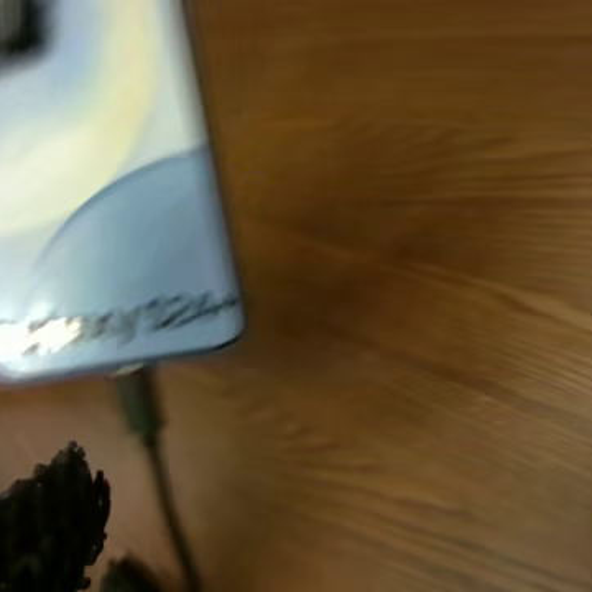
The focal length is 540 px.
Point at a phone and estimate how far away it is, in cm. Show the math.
Location: (56, 134)
Opposite edges: (41, 48), (99, 369)
Apparent size = sqrt((99 - 41)**2 + (369 - 48)**2) = 326 px
Real size ~ 8.3 cm
Depth = focal length * real size / apparent size = 540 * 8.3 / 326 = 13.7 cm
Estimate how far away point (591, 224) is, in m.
0.381
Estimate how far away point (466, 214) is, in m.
0.433
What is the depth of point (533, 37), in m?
0.440
